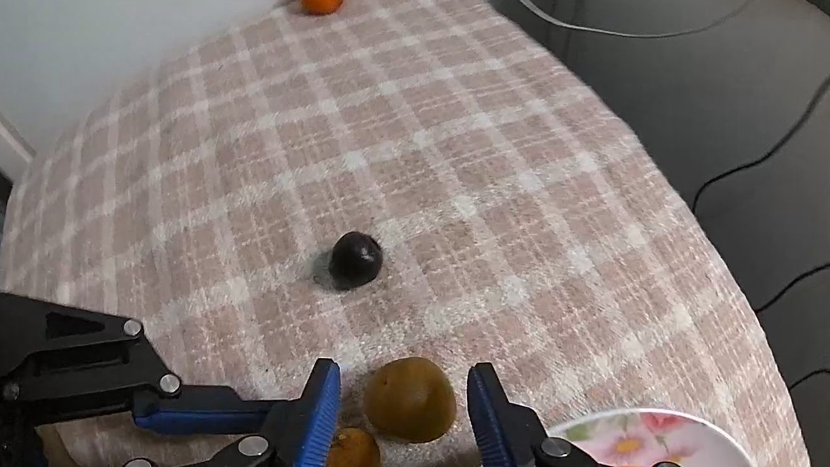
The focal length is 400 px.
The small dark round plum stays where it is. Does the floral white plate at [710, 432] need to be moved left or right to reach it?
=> Left.
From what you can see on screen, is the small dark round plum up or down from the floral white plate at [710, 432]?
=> Up.
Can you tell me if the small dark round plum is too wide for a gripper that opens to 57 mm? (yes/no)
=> No.
